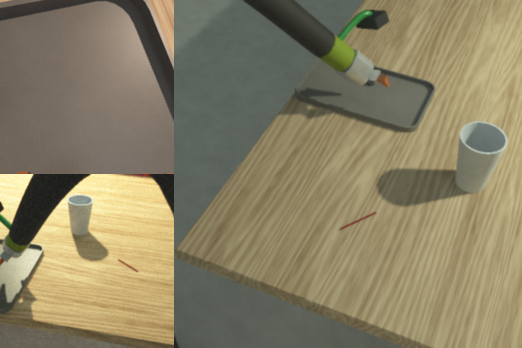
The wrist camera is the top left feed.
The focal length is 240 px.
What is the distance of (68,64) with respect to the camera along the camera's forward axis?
0.176 meters

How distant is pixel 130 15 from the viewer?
0.201 meters

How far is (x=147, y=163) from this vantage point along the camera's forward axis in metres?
0.177

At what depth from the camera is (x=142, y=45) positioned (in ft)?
0.651

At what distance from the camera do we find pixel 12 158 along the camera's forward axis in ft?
0.500

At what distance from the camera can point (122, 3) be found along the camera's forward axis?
20.1 centimetres

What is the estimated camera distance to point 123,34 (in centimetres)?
19.5
